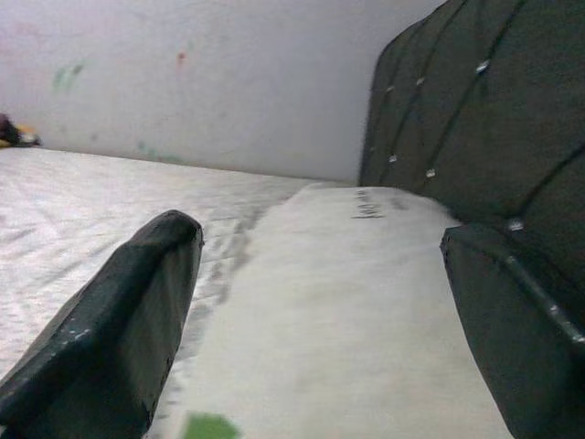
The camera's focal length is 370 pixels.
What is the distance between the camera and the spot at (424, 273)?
The spot at (424, 273) sits about 28.7cm away.
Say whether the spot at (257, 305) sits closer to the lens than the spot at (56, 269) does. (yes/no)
Yes.
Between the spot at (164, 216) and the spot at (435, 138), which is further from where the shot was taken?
The spot at (435, 138), I'd say.
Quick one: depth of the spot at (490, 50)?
53.6cm from the camera.
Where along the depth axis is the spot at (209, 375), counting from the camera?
Maybe 25.8cm.
